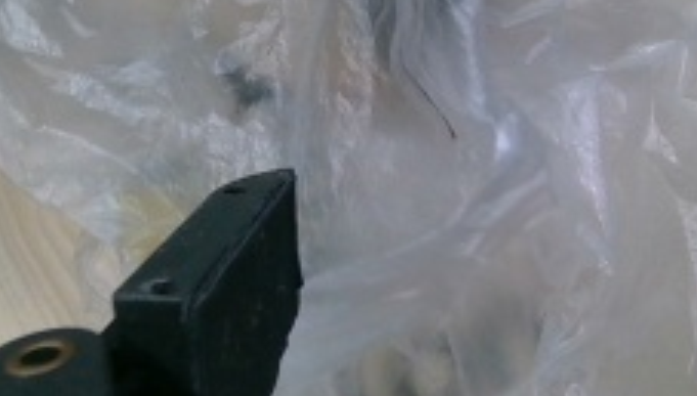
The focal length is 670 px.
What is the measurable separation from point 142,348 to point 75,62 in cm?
16.5

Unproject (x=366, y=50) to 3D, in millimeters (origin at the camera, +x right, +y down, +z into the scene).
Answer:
(5, -40, 182)

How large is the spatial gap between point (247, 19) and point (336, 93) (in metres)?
0.040

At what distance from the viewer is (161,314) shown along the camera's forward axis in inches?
2.75

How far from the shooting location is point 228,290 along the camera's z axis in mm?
77

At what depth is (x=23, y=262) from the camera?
0.819 feet

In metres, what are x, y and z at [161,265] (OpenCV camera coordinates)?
(-0.020, 0.007, 0.077)

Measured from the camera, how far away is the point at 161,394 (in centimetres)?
7.2

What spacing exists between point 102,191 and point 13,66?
4.5 cm

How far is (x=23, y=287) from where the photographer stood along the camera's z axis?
24.3 cm

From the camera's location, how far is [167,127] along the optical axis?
214mm

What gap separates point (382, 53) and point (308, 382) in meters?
0.090

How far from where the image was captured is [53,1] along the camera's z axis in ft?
0.689

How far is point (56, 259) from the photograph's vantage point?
0.249 m

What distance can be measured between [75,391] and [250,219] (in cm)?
3.0

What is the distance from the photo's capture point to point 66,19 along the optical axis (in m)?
0.211

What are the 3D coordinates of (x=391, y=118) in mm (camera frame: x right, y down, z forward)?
(12, -22, 182)
